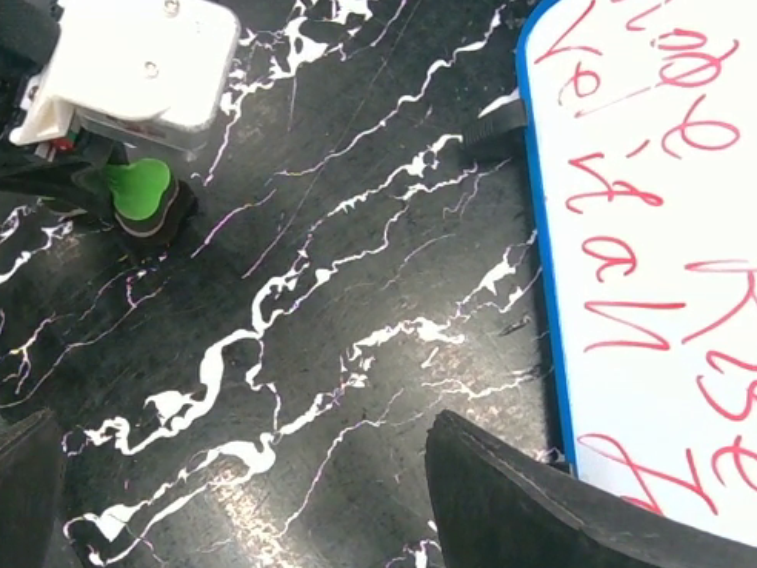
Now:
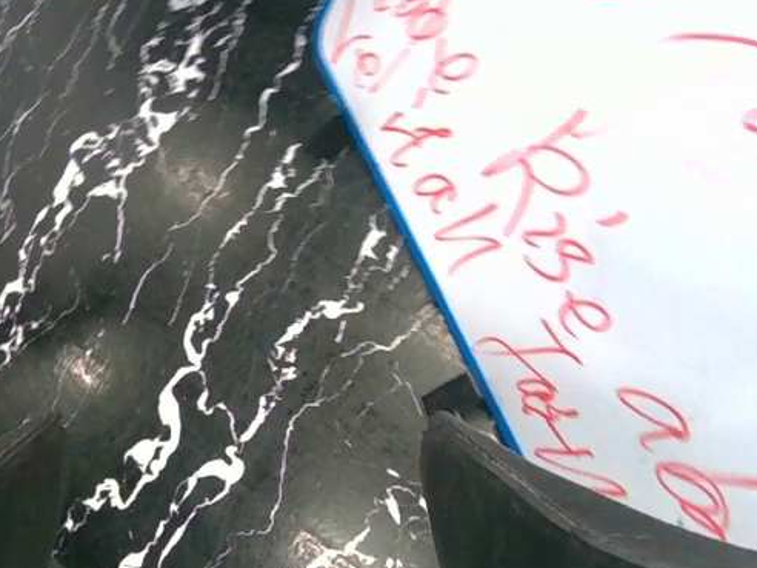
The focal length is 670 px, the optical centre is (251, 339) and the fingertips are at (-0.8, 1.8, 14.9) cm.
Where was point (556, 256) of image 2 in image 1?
[742, 393]
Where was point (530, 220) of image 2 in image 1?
[725, 341]
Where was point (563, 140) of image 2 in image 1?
out of view
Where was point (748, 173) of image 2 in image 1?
out of view
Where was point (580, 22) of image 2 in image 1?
out of view
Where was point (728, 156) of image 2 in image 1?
out of view
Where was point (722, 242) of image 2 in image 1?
out of view
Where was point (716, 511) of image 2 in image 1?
out of view
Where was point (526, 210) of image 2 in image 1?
[726, 327]
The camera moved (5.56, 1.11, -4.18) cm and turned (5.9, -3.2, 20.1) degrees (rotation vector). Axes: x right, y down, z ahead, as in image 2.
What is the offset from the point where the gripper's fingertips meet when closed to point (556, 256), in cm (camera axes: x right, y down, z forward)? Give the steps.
In image 1: (742, 393)
Lens distortion: small
Without the rotation = (742, 393) rotated by (-5.9, 3.2, -20.1) degrees = (802, 278)
Parallax in x = 802 - 556 = 246 px
Pixels from centre = 802 - 251 = 551 px
Depth = (focal length · move right - pixels from centre · move ahead) / parallax = (670 · 5.56 - 551 · (-4.18)) / 246 = (3725.2 - (-2303.18)) / 246 = 6028.38 / 246 = 24.5 cm
Right of the camera = (x - centre x) · depth / focal length = (556 - 251) · 24.5 / 670 = 11.2 cm
Down from the camera = (y - centre y) · depth / focal length = (256 - 339) · 24.5 / 670 = -3.0 cm
From the fingertips = (right, down, depth) - fingertips = (11.2, -3.0, 24.5) - (-0.8, 1.8, 14.9) = (12.0, -4.8, 9.6) cm
Is that point where the fingertips would close? no
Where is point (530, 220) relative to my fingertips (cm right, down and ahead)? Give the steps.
In image 1: (725, 341)
Lens distortion: small
Without the rotation = (725, 341) rotated by (-5.9, 3.2, -20.1) degrees = (762, 234)
Parallax in x = 762 - 530 = 232 px
Pixels from centre = 762 - 251 = 511 px
Depth = (focal length · move right - pixels from centre · move ahead) / parallax = (670 · 5.56 - 511 · (-4.18)) / 232 = (3725.2 - (-2135.98)) / 232 = 5861.18 / 232 = 25.3 cm
Right of the camera = (x - centre x) · depth / focal length = (530 - 251) · 25.3 / 670 = 10.5 cm
Down from the camera = (y - centre y) · depth / focal length = (220 - 339) · 25.3 / 670 = -4.5 cm
From the fingertips = (right, down, depth) - fingertips = (10.5, -4.5, 25.3) - (-0.8, 1.8, 14.9) = (11.3, -6.3, 10.4) cm
Is that point where the fingertips would close? no
